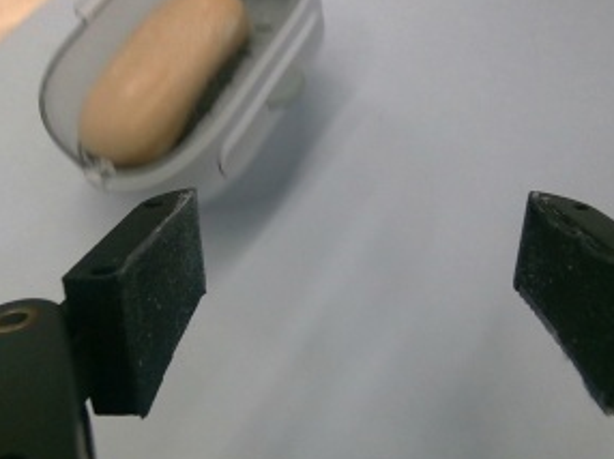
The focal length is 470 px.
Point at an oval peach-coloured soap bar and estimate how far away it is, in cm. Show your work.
Pixel: (149, 86)
Opposite edges: (123, 46), (199, 98)
Size in pixels = √((199 - 123)² + (98 - 46)²) = 92 px
Physical size ≈ 3.7 cm
Depth = focal length × physical size / size in pixels = 470 × 3.7 / 92 = 18.9 cm
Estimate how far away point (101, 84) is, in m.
0.178
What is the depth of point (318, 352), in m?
0.199
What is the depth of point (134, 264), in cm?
7.4
